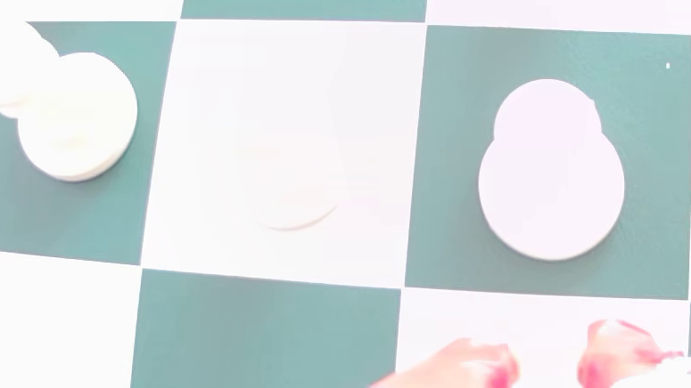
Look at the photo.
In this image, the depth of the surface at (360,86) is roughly 6.0 in.
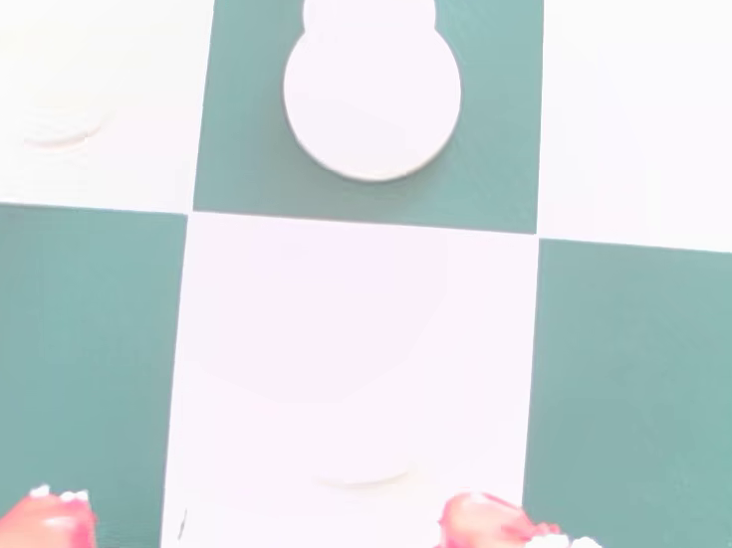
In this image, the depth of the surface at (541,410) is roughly 5.1 in.
